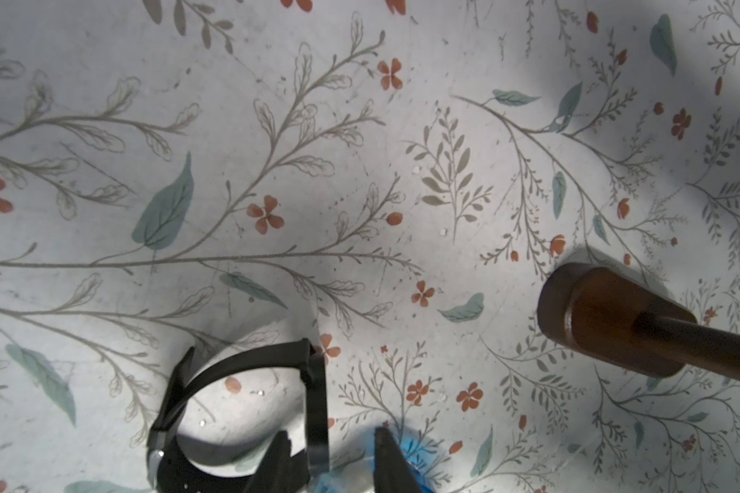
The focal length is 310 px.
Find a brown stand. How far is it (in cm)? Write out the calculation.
Pixel: (601, 315)
Opposite edges: (640, 372), (667, 299)
Apparent size = √((667 - 640)² + (372 - 299)²) = 78 px
Real size ≈ 4.3 cm
Depth = focal length · real size / apparent size = 310 · 4.3 / 78 = 17.1 cm
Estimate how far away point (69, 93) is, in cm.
9.7
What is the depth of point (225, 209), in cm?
11.7
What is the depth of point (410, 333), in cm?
15.1
